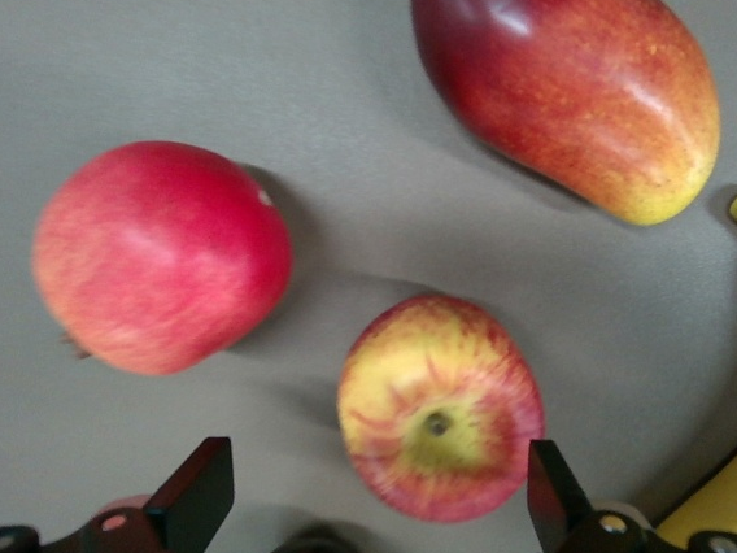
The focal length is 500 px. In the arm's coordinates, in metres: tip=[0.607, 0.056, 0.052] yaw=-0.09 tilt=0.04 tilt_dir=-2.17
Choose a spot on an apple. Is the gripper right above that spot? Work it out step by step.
Apple: at (439, 425)
Going straight down, the gripper lands at: (380, 467)
Error right in the picture ≈ 0.020 m
Error up in the picture ≈ 0.015 m
Picture right, in the arm's axes = (cos(yaw), sin(yaw)) = (cos(-0.09), sin(-0.09)) = (0.996, -0.090)
Picture up, in the arm's axes = (-sin(yaw), cos(yaw)) = (0.090, 0.996)
Move = error right × picture right + error up × picture up = 0.020 × (0.996, -0.090) + 0.015 × (0.090, 0.996) = (0.021, 0.013) m
Target = tip + move = (0.607, 0.056) + (0.021, 0.013) = (0.628, 0.069) m
Length of the move = √(0.021² + 0.013²) = 0.025 m
Lined up (within 0.02 m)? 0.025 ≥ 0.02, so no
